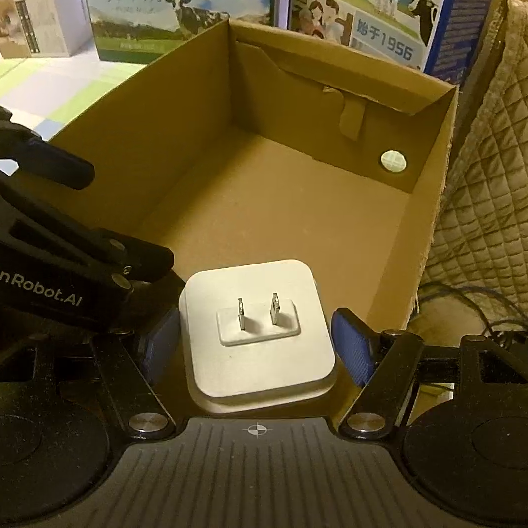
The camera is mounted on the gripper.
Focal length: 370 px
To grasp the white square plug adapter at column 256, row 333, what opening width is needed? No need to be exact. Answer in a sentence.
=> The real width of the white square plug adapter at column 256, row 333 is roughly 52 millimetres.
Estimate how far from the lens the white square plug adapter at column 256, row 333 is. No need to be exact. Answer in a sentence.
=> The depth at the white square plug adapter at column 256, row 333 is 127 millimetres.
